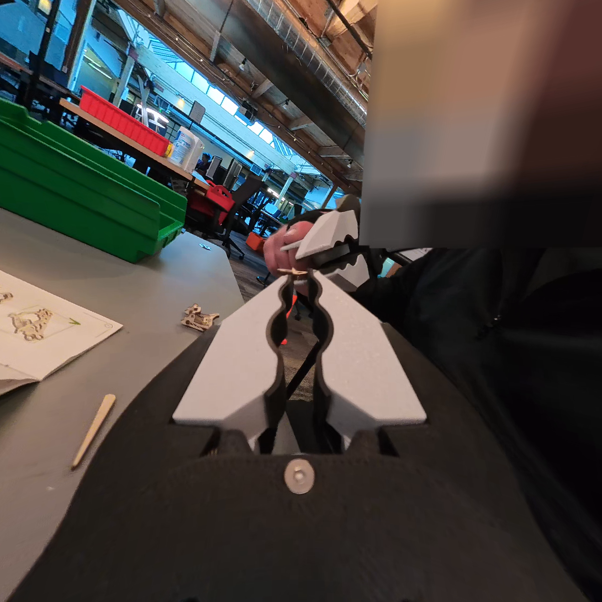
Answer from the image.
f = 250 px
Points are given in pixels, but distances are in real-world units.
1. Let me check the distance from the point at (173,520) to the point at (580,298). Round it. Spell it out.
Twenty-eight centimetres
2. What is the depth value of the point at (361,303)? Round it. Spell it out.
Thirty-nine centimetres
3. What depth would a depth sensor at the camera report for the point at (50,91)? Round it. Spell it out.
Three hundred twenty-eight centimetres
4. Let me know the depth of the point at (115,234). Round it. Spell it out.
Thirty-six centimetres
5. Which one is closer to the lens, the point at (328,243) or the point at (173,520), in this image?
The point at (173,520)
